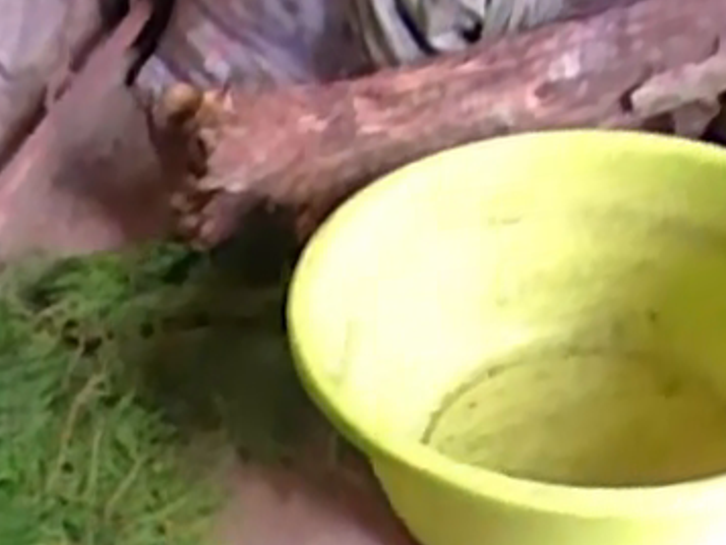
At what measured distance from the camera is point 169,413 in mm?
1163

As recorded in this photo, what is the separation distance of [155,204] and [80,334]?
0.23 meters

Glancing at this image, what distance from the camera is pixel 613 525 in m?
0.89

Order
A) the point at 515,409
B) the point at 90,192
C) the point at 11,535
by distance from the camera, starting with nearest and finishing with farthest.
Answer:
1. the point at 11,535
2. the point at 515,409
3. the point at 90,192

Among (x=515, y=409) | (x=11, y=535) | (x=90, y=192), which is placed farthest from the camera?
(x=90, y=192)

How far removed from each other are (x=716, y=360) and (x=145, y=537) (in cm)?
48.8

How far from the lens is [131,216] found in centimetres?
143.0

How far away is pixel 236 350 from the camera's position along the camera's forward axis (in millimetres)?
1220

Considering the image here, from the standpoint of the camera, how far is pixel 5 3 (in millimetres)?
1357

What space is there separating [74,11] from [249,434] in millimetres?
601

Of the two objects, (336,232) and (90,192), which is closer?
(336,232)

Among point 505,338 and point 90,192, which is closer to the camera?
point 505,338

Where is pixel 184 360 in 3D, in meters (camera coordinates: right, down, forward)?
(-0.146, 0.073, 1.191)

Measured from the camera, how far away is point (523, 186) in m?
1.20

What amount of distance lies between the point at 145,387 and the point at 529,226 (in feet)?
1.14

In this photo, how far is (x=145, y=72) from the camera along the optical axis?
1.65 m

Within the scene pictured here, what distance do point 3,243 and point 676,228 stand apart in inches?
24.84

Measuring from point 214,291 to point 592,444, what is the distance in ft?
1.15

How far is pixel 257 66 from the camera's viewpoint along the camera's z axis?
1.43 metres

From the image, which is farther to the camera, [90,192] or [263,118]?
[90,192]

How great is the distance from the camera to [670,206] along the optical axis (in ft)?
3.92

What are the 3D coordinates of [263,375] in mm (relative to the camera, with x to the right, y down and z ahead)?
(-84, 87, 1216)

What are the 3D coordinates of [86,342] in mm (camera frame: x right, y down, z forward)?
(-229, 59, 1216)
